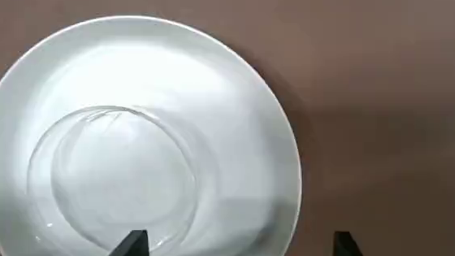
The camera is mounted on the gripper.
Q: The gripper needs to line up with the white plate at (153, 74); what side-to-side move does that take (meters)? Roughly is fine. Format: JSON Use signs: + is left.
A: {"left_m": 0.05}
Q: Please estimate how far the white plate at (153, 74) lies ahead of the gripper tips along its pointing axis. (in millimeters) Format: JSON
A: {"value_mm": 35}
